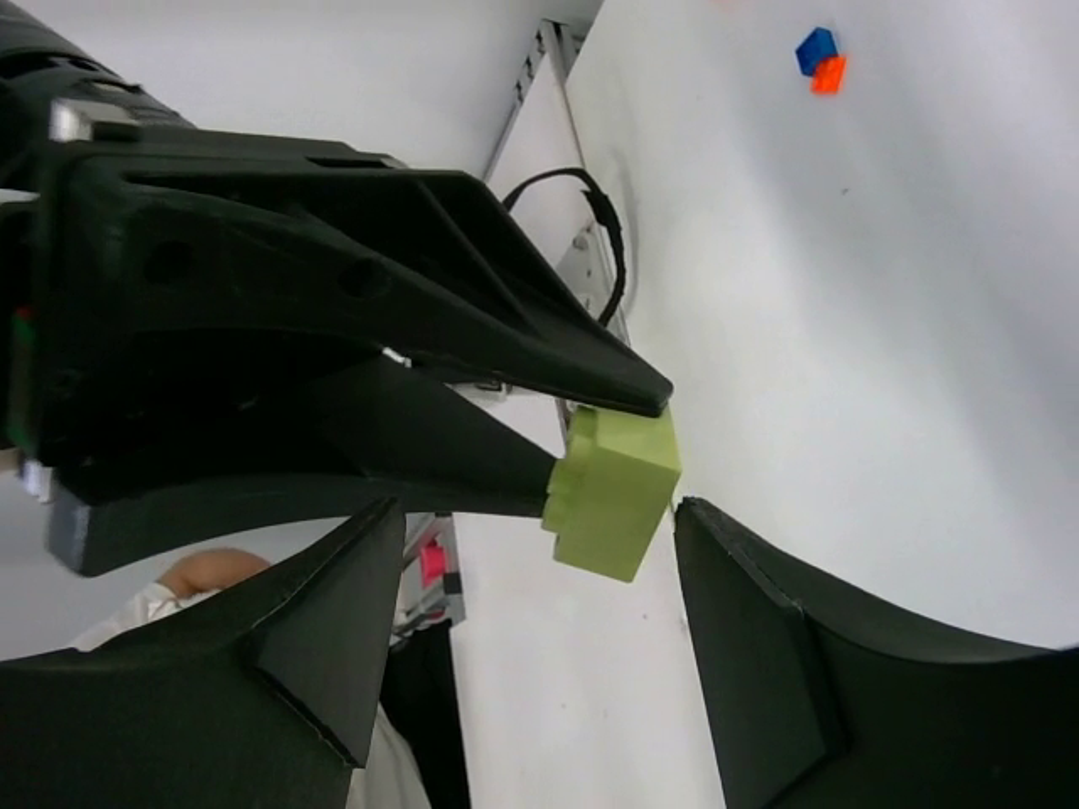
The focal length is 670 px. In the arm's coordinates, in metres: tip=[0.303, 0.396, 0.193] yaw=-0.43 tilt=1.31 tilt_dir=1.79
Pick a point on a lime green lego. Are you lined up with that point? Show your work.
Lime green lego: at (612, 484)
Spot straight below the gripper: (554, 508)
Error right in the image ≈ 0.012 m
Error up in the image ≈ 0.005 m
Image right, in the arm's axes = (cos(yaw), sin(yaw)) = (cos(-0.43), sin(-0.43)) = (0.909, -0.417)
Image up, in the arm's axes = (-sin(yaw), cos(yaw)) = (0.417, 0.909)
Move = error right * image right + error up * image up = 0.012 * (0.909, -0.417) + 0.005 * (0.417, 0.909) = (0.013, 0.000) m
Target = tip + move = (0.303, 0.396) + (0.013, 0.000) = (0.316, 0.396) m
Length of the move = sqrt(0.013^2 + 0.000^2) = 0.013 m
Lined up (within 0.02 m)? 0.013 < 0.02, so yes
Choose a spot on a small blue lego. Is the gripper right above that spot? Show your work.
Small blue lego: at (818, 46)
Spot straight below the gripper: (554, 508)
Error right in the image ≈ -0.100 m (measured in the arm's xy plane; from this camera angle, the point appears right of the landing spot)
Error up in the image ≈ 0.205 m
Image right, in the arm's axes = (cos(yaw), sin(yaw)) = (cos(-0.43), sin(-0.43)) = (0.909, -0.417)
Image up, in the arm's axes = (-sin(yaw), cos(yaw)) = (0.417, 0.909)
Move = error right * image right + error up * image up = -0.100 * (0.909, -0.417) + 0.205 * (0.417, 0.909) = (-0.005, 0.228) m
Target = tip + move = (0.303, 0.396) + (-0.005, 0.228) = (0.298, 0.624) m
Length of the move = sqrt((-0.005)^2 + 0.228^2) = 0.228 m
Lined up (within 0.02 m)? 0.228 >= 0.02, so no
